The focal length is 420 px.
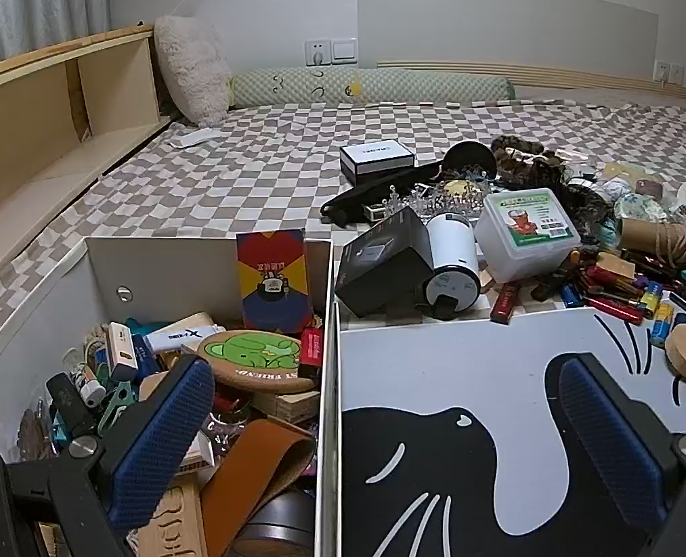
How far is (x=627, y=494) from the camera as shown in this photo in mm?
65

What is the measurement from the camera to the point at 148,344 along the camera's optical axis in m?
0.33

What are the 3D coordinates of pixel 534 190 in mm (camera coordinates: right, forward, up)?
(232, 460, 105)

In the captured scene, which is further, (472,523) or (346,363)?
(346,363)

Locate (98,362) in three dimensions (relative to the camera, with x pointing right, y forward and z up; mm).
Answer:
(-200, 294, -72)

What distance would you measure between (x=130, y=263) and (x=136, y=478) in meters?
0.36

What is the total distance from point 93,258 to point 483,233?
1.444 ft

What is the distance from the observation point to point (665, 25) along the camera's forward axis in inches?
40.32

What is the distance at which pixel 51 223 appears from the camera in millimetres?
607

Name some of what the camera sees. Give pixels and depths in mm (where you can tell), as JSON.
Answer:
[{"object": "cat mat", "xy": [483, 349], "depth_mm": 395}, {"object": "white box", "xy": [330, 384]}]

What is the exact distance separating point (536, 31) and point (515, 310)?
1.21 metres

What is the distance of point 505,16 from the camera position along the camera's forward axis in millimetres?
1111

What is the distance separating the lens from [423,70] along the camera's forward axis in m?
1.25

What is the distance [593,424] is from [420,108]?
1153 millimetres

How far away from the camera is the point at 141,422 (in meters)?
0.08

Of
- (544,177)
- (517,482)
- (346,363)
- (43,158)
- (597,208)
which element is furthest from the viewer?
(43,158)

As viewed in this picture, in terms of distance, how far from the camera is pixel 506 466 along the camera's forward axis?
0.932 ft
